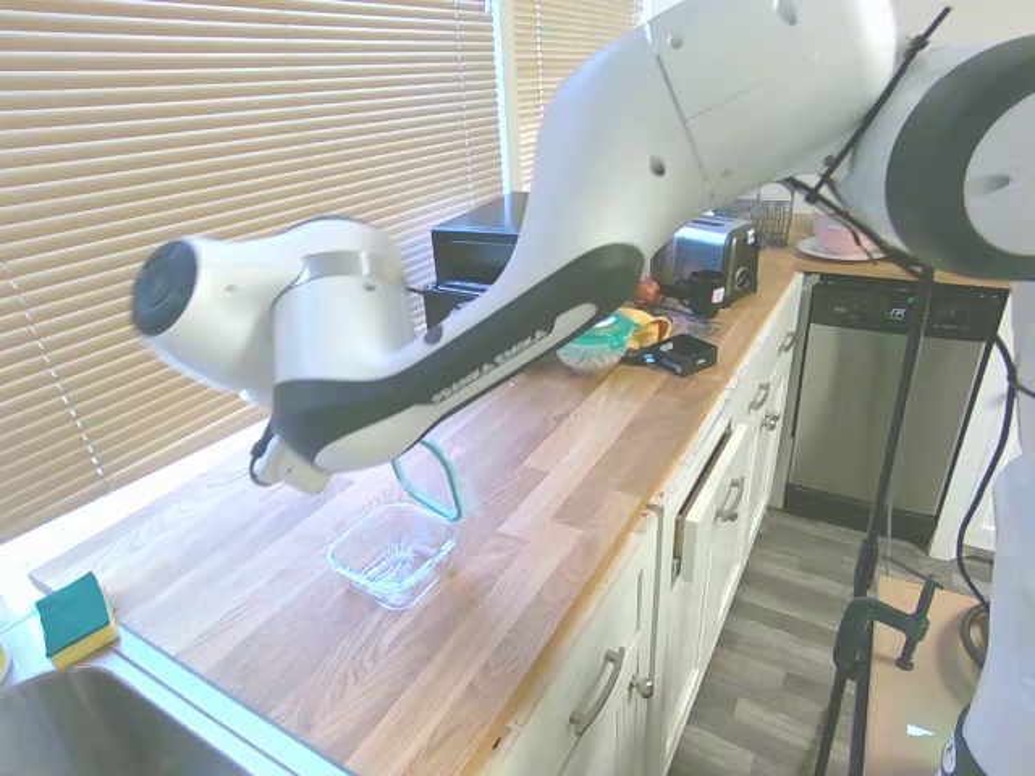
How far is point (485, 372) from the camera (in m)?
0.378
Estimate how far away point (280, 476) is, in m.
0.561
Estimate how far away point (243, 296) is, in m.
0.414
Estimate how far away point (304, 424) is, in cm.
38.6
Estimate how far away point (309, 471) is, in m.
0.591
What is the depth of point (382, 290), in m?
0.428
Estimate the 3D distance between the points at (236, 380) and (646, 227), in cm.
30.3
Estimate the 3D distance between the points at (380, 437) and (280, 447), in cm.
20.2
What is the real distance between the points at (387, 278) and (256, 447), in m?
0.213
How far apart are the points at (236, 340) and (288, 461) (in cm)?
16.3
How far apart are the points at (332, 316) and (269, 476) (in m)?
0.230
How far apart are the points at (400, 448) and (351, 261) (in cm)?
12.8
